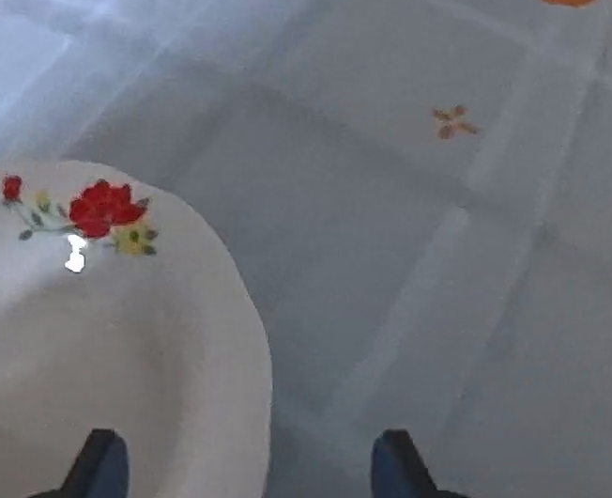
Prompt: I'd like the distance from the camera to the spot at (272, 334). Measure in cm.
Response: 19.1 centimetres

Prompt: Which is at a greater distance from the camera, the spot at (486, 246) or the spot at (600, 432)?
Response: the spot at (486, 246)

Prompt: Checking: how far is the spot at (182, 328) from the spot at (471, 411) (cm)?
Response: 9.8 centimetres

